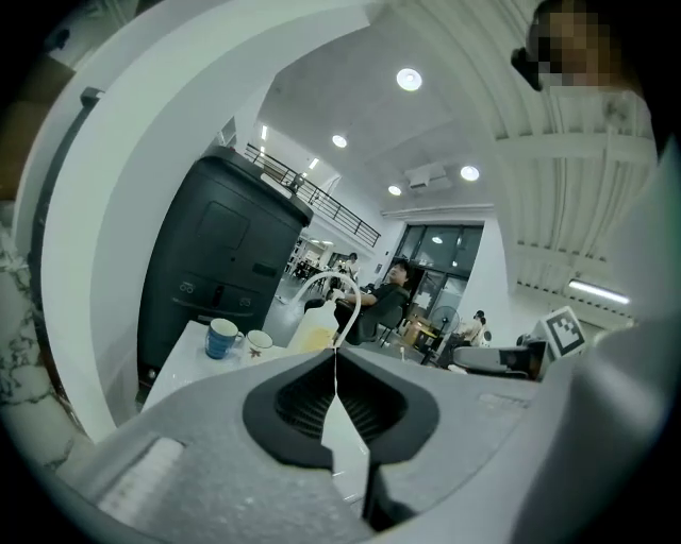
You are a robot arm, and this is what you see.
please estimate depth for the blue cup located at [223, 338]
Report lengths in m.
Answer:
It's about 0.328 metres away.
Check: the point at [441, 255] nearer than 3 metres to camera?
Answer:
no
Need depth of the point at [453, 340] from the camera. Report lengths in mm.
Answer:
I'd say 3080 millimetres.
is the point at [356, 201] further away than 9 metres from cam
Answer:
no
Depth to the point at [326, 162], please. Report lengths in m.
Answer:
Roughly 5.359 metres from the viewpoint.
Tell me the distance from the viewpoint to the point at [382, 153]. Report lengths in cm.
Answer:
Close to 437.4 centimetres.
